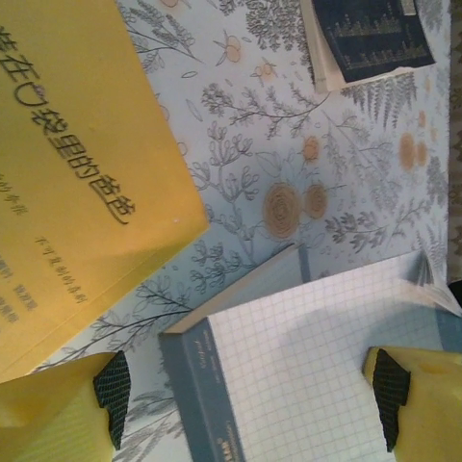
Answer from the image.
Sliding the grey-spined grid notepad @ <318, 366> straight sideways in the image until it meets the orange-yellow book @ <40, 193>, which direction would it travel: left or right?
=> left
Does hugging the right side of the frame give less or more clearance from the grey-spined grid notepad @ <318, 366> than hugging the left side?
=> less
